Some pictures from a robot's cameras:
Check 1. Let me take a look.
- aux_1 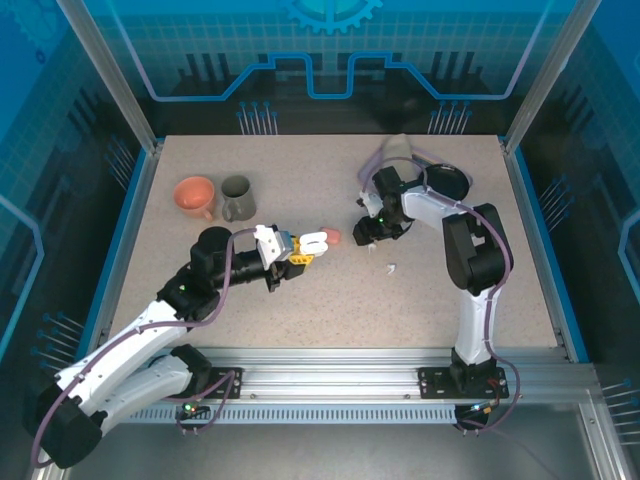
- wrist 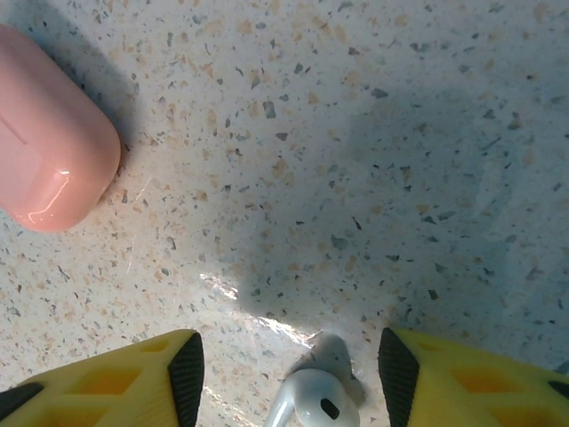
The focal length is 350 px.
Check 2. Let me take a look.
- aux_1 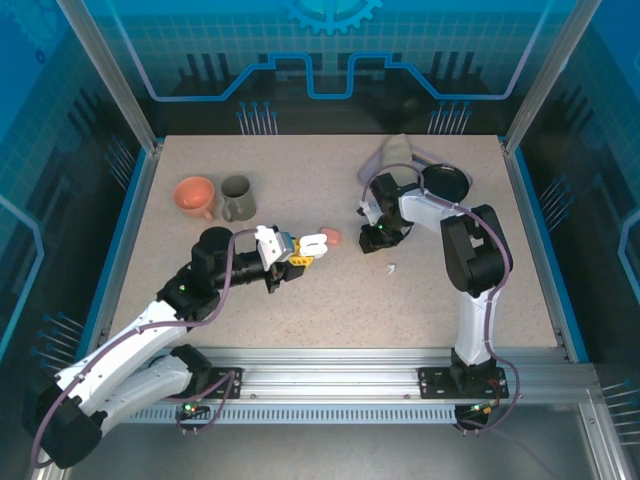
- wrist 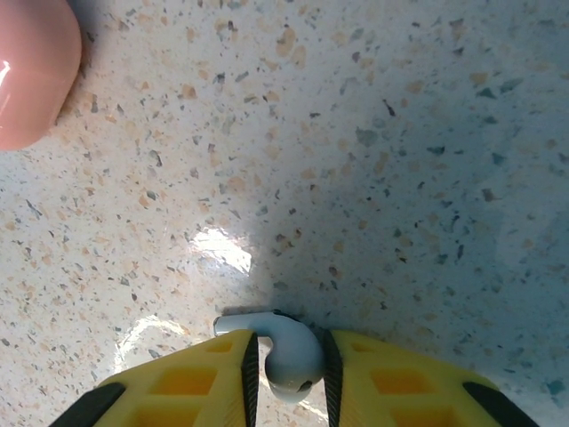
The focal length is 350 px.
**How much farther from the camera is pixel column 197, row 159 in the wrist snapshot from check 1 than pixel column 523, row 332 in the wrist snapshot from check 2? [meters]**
0.025

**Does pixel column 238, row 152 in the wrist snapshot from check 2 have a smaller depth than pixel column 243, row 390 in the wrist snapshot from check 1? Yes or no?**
Yes

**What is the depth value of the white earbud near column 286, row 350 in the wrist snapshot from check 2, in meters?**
0.085

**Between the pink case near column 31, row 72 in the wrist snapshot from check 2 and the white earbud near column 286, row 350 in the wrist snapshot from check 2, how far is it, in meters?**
0.084

